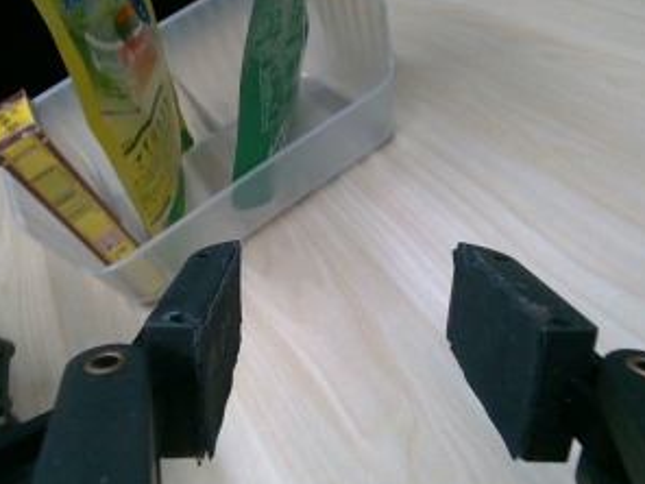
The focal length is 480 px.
Prompt: Depth of the green pack at pixel (275,55) from the viewer (inches)?
Response: 9.9 inches

Prompt: Who's closer to the camera, point (199,20) or point (249,301)?
Response: point (249,301)

Prompt: point (637,428) vs point (391,437), which is further away
Response: point (391,437)

